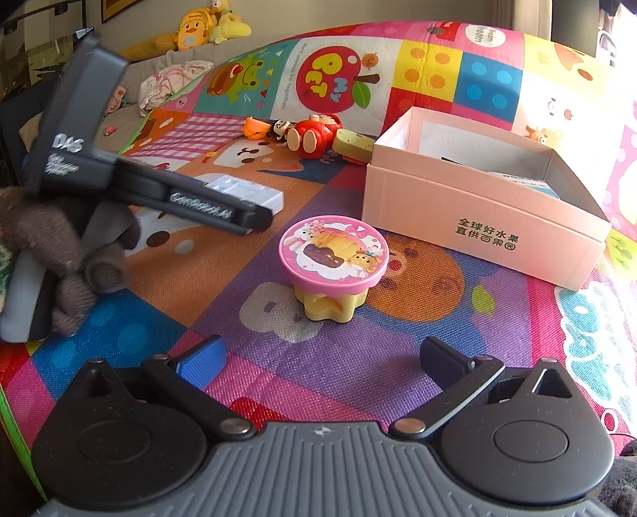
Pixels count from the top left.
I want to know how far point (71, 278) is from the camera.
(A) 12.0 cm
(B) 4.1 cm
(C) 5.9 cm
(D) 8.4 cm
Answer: (A)
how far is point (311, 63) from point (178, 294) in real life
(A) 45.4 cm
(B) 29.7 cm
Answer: (A)
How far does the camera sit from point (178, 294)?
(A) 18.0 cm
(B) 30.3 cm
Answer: (A)
